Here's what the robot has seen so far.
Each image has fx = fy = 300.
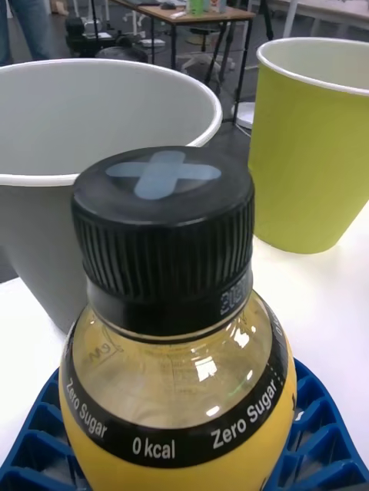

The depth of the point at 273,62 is 375 mm.
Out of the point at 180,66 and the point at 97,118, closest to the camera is the point at 97,118.
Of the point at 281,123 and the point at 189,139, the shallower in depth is the point at 189,139.
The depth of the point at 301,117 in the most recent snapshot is 300 mm.
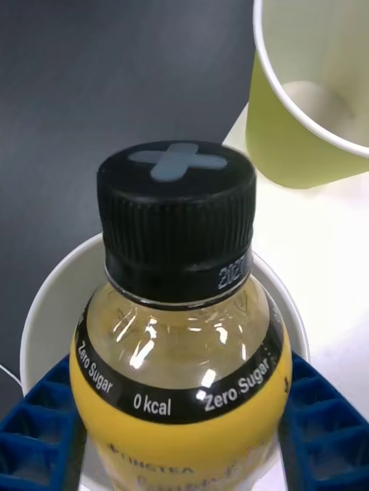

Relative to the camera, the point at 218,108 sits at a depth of 443 mm.
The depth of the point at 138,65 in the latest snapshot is 457 mm.
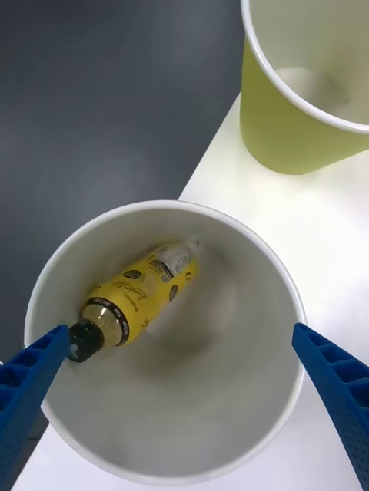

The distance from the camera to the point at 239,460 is 213 mm.
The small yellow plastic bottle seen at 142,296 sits 296 mm from the camera.
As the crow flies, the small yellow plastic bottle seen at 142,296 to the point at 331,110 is 372 mm.
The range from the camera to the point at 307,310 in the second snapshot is 427 mm.
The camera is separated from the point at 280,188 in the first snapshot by 373 mm.
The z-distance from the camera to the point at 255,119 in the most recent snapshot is 319 mm.
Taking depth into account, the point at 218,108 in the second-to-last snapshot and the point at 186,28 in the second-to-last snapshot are 136 mm apart.
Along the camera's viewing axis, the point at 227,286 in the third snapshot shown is 417 mm out.
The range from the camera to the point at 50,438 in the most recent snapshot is 452 mm.
